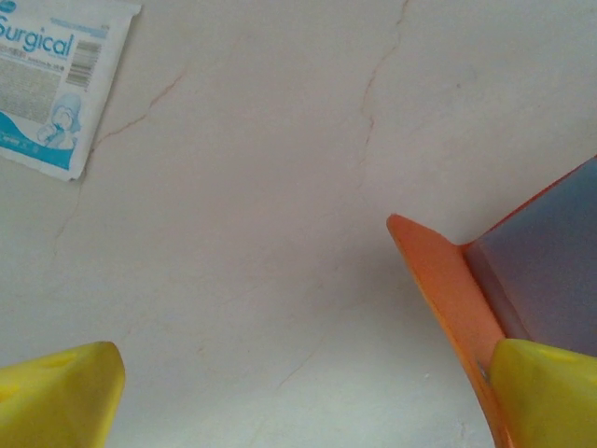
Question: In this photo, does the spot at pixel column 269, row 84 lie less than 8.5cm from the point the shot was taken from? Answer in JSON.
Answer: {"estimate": false}

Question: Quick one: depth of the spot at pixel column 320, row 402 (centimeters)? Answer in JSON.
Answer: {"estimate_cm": 17.6}

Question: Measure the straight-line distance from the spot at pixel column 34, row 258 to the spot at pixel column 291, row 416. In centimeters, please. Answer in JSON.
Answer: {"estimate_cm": 17.3}

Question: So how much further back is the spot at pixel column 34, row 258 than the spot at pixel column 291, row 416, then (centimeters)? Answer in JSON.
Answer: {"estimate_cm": 3.5}

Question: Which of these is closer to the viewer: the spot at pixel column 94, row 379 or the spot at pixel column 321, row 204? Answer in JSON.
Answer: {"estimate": "spot at pixel column 94, row 379"}

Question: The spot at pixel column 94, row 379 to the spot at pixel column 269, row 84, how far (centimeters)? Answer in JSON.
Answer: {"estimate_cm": 15.6}

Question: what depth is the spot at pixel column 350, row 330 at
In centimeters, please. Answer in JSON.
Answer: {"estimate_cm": 17.5}

